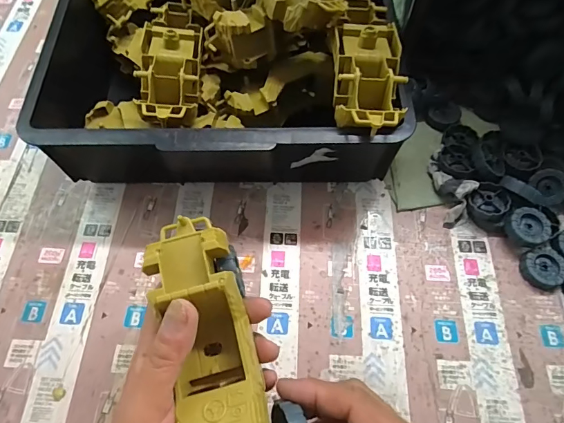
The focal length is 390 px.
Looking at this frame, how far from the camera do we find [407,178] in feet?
1.399

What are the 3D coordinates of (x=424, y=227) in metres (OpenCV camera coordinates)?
(0.148, 0.016, 0.406)

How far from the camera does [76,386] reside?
0.337 m

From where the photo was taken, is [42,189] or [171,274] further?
[42,189]

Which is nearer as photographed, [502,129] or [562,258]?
[562,258]

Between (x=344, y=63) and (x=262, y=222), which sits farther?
(x=262, y=222)

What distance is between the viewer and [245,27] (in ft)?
1.209

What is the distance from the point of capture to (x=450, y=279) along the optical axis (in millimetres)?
380

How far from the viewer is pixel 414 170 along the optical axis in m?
0.431

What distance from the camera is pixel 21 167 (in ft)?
1.421

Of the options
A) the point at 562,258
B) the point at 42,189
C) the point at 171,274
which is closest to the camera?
the point at 171,274

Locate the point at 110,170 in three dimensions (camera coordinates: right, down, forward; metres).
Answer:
(-0.185, -0.044, 0.421)

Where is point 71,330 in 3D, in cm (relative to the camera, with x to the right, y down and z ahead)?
(-19.3, 10.9, 35.7)

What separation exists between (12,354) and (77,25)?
1.136 feet

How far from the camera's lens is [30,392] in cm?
33.6

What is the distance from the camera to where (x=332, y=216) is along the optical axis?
411 millimetres

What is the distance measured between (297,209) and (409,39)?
230mm

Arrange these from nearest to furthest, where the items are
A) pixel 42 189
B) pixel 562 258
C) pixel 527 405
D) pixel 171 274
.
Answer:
pixel 171 274, pixel 527 405, pixel 562 258, pixel 42 189

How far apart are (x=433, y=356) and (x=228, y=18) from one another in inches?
14.29

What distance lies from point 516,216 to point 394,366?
188 millimetres

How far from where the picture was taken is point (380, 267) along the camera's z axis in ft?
1.266

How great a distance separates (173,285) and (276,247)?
0.169m

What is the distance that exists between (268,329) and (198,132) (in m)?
0.187
